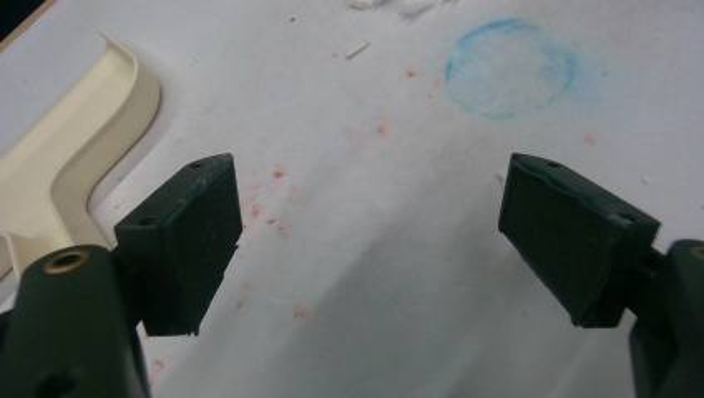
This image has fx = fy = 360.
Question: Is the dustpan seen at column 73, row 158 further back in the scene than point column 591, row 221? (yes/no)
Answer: Yes

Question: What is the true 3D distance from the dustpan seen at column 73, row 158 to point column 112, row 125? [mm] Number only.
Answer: 23

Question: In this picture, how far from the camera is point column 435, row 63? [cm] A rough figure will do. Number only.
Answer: 15

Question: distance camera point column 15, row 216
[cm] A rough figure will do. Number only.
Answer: 19

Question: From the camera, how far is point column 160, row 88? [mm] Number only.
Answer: 205

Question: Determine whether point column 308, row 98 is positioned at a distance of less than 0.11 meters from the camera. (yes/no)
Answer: No

